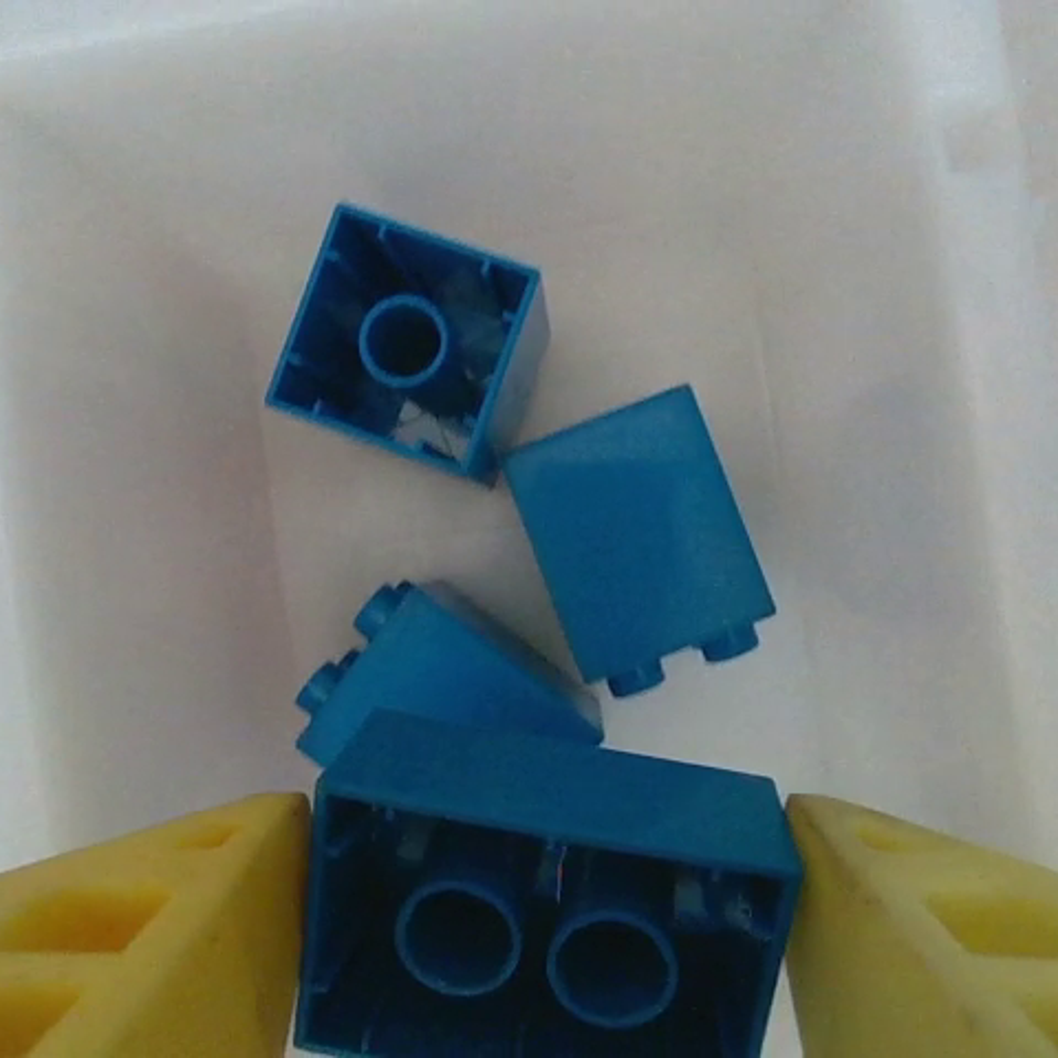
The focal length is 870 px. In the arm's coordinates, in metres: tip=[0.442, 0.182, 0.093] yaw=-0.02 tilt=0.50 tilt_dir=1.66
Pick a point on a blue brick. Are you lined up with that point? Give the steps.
Blue brick: pixel (638, 538)
Going straight down, the gripper lands at: (546, 838)
Gap right in the image ≈ 0.012 m
Gap up in the image ≈ 0.033 m
Image right, in the arm's axes = (cos(yaw), sin(yaw)) = (cos(-0.02), sin(-0.02)) = (1.000, -0.020)
Image up, in the arm's axes = (-sin(yaw), cos(yaw)) = (0.020, 1.000)
Move = gap right * image right + gap up * image up = 0.012 * (1.000, -0.020) + 0.033 * (0.020, 1.000) = (0.013, 0.033) m
Goal = tip + move = (0.442, 0.182) + (0.013, 0.033) = (0.455, 0.215) m
Distance to move = sqrt(0.013^2 + 0.033^2) = 0.035 m
Lined up (within 0.02 m)? 0.035 >= 0.02, so no
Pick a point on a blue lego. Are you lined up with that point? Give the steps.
Blue lego: pixel (525, 898)
Going straight down, the gripper lands at: (546, 838)
Gap right in the image ≈ -0.001 m
Gap up in the image ≈ -0.004 m
Image right, in the arm's axes = (cos(yaw), sin(yaw)) = (cos(-0.02), sin(-0.02)) = (1.000, -0.020)
Image up, in the arm's axes = (-sin(yaw), cos(yaw)) = (0.020, 1.000)
Move = gap right * image right + gap up * image up = -0.001 * (1.000, -0.020) + (-0.004) * (0.020, 1.000) = (-0.001, -0.004) m
Goal = tip + move = (0.442, 0.182) + (-0.001, -0.004) = (0.441, 0.178) m
Distance to move = sqrt((-0.001)^2 + (-0.004)^2) = 0.004 m
Lined up (within 0.02 m)? 0.004 < 0.02, so yes
